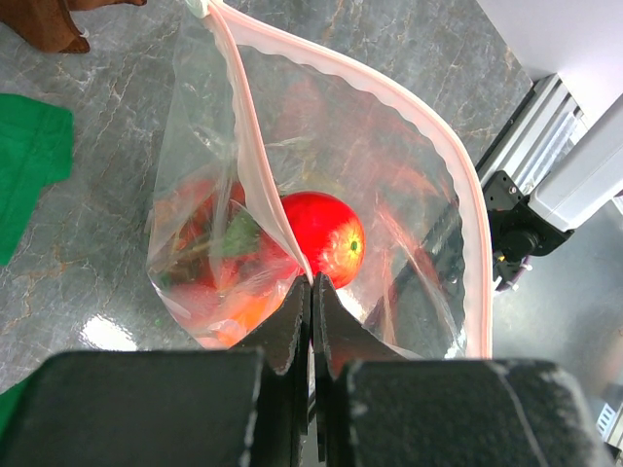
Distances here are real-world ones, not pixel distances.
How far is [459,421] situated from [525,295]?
64.8 cm

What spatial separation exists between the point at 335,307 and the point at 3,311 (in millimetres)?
373

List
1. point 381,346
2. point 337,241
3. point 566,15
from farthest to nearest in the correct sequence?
point 566,15, point 337,241, point 381,346

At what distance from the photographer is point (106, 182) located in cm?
37.3

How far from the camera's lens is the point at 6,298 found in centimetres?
34.2

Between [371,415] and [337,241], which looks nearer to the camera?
[371,415]

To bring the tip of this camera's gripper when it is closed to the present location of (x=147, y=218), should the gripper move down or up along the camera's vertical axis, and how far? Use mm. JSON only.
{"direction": "up", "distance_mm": 35}

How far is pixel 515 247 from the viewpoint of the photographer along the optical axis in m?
0.45

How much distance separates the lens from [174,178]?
1.292 ft

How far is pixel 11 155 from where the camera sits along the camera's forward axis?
1.071 feet

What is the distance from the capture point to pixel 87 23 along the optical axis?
36.6 centimetres

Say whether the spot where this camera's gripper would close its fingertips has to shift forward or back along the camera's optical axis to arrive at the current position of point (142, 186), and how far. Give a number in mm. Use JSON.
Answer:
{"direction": "forward", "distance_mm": 236}

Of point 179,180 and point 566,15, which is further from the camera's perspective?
point 566,15

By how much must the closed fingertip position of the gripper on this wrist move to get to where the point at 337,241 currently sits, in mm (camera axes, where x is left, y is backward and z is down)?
(-16, -124, -14)

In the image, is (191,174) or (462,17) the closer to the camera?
(191,174)

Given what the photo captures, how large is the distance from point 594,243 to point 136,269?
2.349 feet

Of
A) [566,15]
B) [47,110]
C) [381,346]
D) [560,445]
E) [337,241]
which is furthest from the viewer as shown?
[566,15]

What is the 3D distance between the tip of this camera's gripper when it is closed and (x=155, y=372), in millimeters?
117

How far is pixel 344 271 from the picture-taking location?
0.921 feet

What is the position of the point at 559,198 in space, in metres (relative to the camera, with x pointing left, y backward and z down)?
(-0.253, -0.396, -0.038)

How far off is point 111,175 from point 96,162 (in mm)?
17

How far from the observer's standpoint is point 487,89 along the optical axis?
0.56 meters

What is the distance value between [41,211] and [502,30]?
0.66m

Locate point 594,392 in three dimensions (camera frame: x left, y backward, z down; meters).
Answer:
(-0.481, -0.656, 0.274)

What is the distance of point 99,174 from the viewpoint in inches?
14.58

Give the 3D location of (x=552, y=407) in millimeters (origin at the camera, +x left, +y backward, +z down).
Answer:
(-19, -31, 14)

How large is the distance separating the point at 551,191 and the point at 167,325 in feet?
1.40
